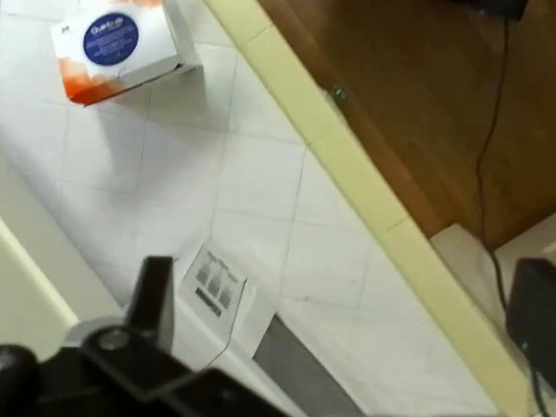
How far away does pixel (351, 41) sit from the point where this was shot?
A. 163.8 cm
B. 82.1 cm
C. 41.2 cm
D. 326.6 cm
A. 163.8 cm
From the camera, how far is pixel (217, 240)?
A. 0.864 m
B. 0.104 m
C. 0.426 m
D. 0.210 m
A. 0.864 m
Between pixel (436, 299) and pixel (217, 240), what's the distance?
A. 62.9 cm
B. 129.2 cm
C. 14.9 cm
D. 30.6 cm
D. 30.6 cm
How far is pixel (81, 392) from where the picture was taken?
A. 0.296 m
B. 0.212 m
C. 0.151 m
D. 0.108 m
D. 0.108 m
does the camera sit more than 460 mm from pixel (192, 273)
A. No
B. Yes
B. Yes
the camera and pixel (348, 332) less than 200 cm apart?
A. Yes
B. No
A. Yes
